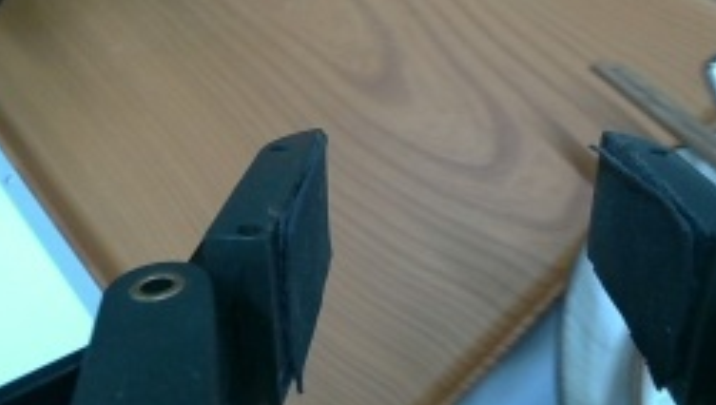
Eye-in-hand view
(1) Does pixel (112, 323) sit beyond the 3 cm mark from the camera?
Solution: yes
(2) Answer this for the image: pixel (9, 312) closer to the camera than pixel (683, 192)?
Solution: no
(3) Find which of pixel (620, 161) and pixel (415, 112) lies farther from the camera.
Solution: pixel (415, 112)
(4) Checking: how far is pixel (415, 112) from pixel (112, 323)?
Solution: 17.6 cm
